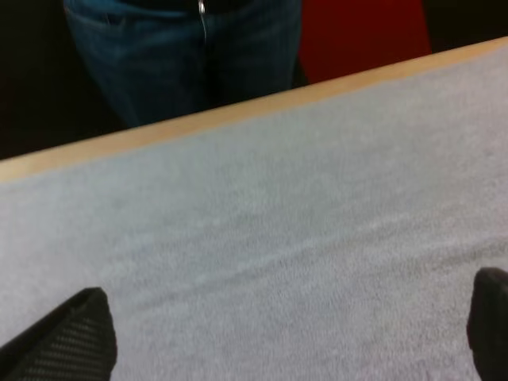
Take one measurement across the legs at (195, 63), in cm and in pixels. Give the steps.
True span ~ 32.3 cm
Opposite edges: (85, 63), (295, 63)
Span in the image = 295 - 85 = 210 px
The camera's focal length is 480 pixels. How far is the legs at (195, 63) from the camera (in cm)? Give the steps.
Depth = focal length * true span / span in the image = 480 * 32.3 / 210 = 73.8 cm
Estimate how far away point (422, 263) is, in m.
0.535
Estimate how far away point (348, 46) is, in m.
0.992
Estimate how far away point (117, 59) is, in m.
0.675
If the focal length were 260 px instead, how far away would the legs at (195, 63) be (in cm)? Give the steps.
Depth = focal length * true span / span in the image = 260 * 32.3 / 210 = 40.0 cm
